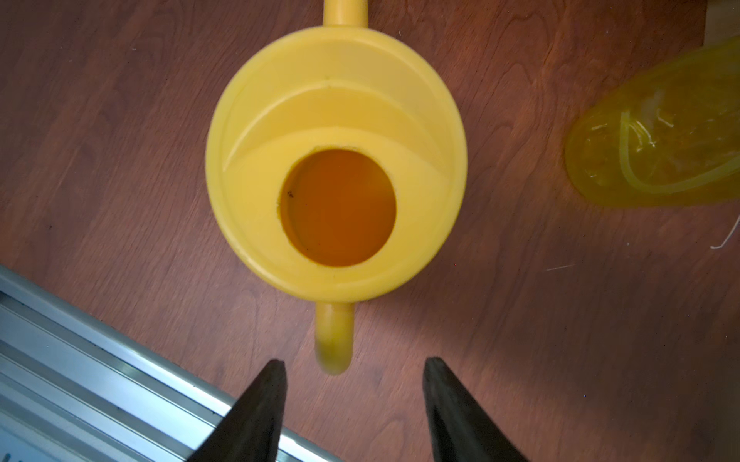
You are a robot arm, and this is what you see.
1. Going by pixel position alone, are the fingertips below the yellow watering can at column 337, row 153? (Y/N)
Y.
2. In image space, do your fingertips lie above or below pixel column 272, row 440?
In the image, the fingertips are above pixel column 272, row 440.
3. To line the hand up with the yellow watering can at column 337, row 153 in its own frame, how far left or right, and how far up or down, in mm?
Move the gripper 8 mm to the left and 67 mm up.
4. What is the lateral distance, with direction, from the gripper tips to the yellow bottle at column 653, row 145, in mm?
Maybe 187 mm to the right.
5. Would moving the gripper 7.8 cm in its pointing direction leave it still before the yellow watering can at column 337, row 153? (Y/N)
N
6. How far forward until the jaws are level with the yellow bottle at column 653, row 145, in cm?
Approx. 11 cm.
